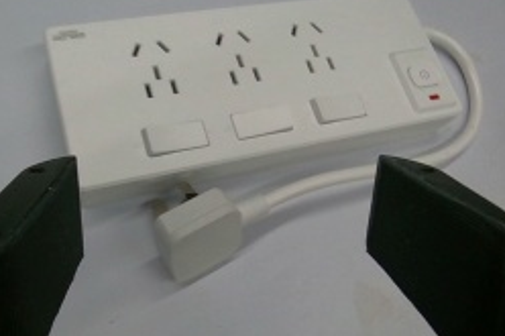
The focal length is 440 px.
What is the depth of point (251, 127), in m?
0.212
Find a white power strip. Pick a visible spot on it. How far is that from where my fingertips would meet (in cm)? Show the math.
Where the fingertips would meet: pixel (235, 210), depth: about 11.4 cm
White power strip: pixel (245, 90), depth: about 21.8 cm
Ahead = object depth - fingertip depth = 21.8 - 11.4 = 10.4 cm
Right of the fingertips: about 1.4 cm
Down from the fingertips: about -5.2 cm
Distance = sqrt(ahead^2 + right^2 + down^2) = sqrt(10.4^2 + 1.4^2 + (-5.2)^2) = 11.7 cm
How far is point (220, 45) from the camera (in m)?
0.224
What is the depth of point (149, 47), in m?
0.217
